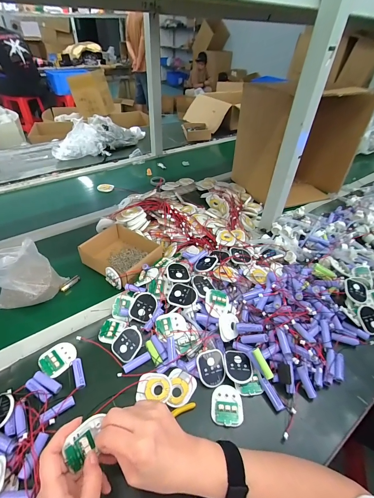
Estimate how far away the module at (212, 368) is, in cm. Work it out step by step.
Opposite edges: (211, 349), (211, 388)
Physical size: about 6.8 cm
Size in pixels = 388 - 349 = 39 px
Focal length: about 250 px
Distance from the camera = focal length * physical size / size in pixels = 250 * 6.8 / 39 = 43.6 cm
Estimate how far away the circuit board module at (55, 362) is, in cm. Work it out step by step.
Opposite edges: (42, 371), (74, 346)
Physical size: about 7.4 cm
Size in pixels = sqrt((74 - 42)^2 + (371 - 346)^2) = 41 px
Distance from the camera = focal length * physical size / size in pixels = 250 * 7.4 / 41 = 45.1 cm
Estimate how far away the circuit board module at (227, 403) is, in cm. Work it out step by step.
Opposite edges: (227, 384), (227, 427)
Physical size: about 6.9 cm
Size in pixels = 427 - 384 = 43 px
Distance from the camera = focal length * physical size / size in pixels = 250 * 6.9 / 43 = 40.1 cm
